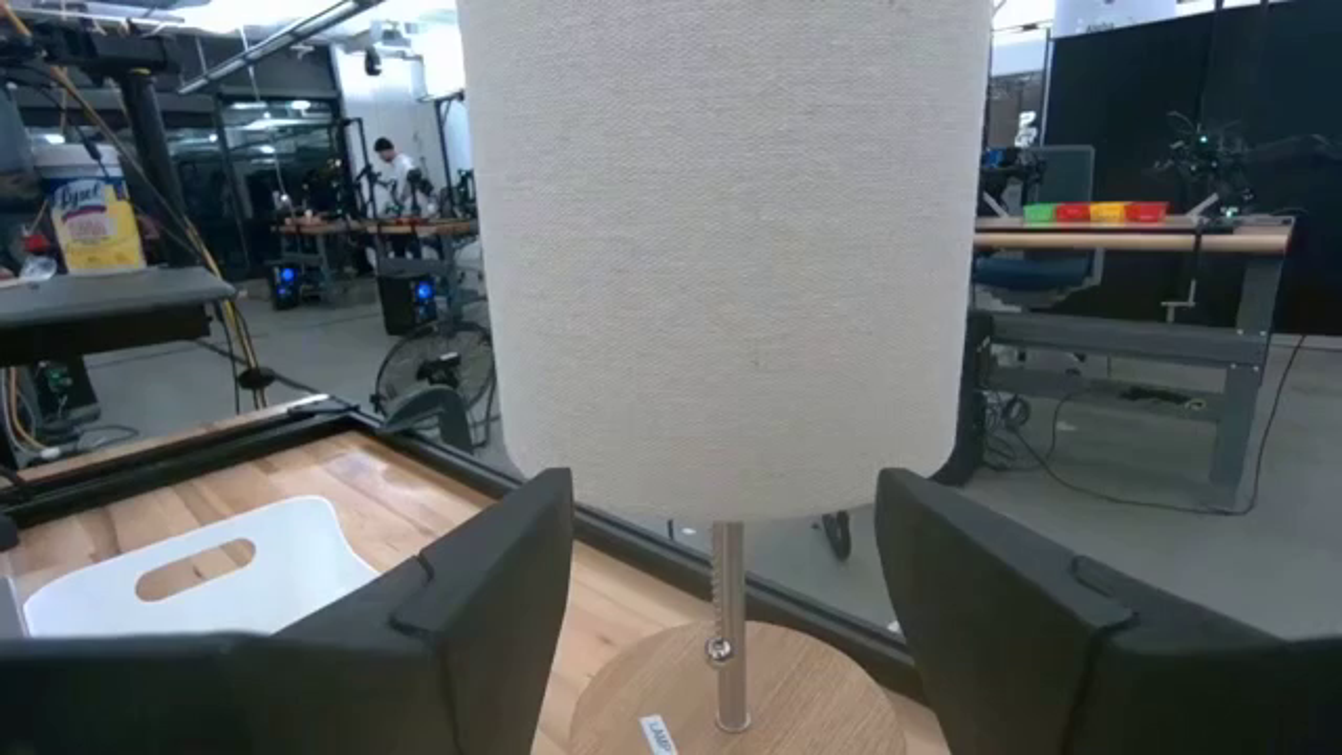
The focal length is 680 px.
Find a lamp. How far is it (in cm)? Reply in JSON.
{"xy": [728, 143], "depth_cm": 17.1}
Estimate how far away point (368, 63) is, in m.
4.639
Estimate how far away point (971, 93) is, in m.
0.176
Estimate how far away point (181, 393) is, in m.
3.308
